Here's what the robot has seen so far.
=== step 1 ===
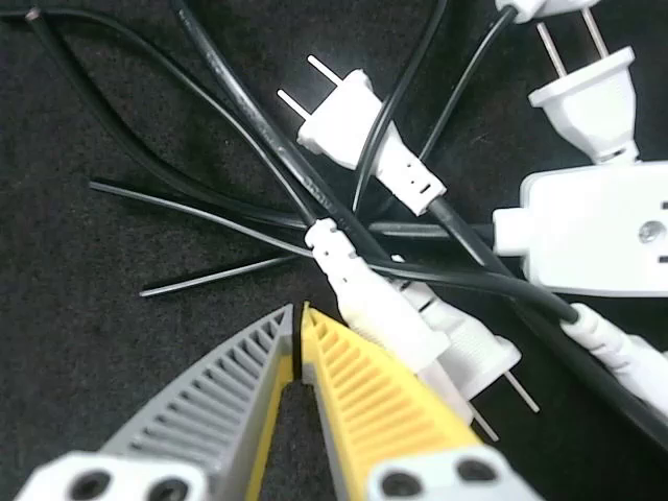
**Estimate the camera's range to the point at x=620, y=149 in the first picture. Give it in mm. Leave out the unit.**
119

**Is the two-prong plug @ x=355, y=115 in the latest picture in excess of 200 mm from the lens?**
no

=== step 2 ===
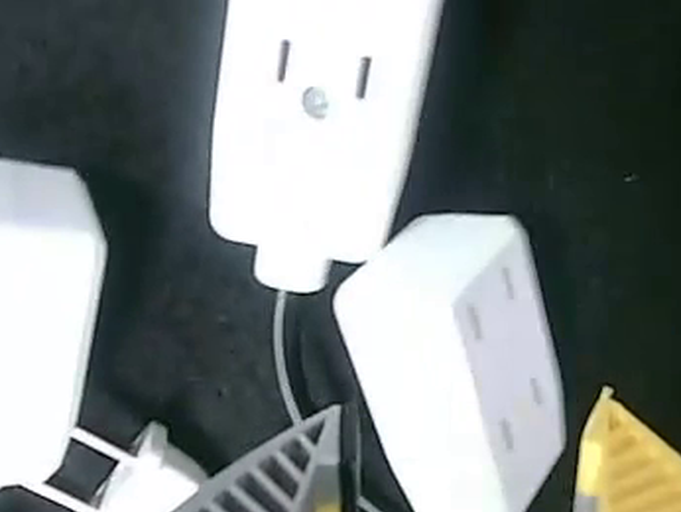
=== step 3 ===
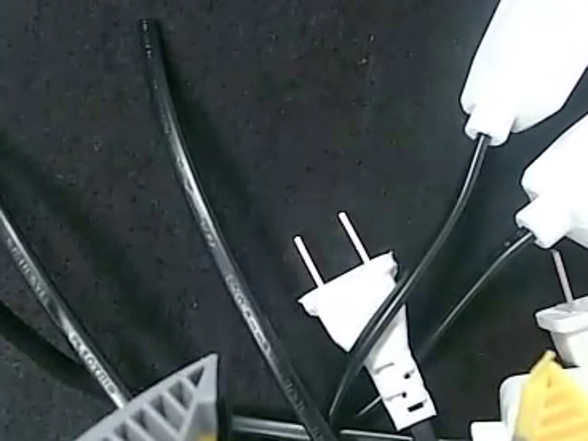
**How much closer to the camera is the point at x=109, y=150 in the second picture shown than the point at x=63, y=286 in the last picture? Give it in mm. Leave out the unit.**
24

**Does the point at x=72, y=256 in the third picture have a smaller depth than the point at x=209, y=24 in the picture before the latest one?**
no

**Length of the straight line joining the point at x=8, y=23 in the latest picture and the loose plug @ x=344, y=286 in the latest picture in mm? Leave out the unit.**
111

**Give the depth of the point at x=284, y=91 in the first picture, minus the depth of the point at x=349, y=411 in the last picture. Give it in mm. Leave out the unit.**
-40

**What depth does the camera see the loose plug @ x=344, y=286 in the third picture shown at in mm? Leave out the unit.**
169

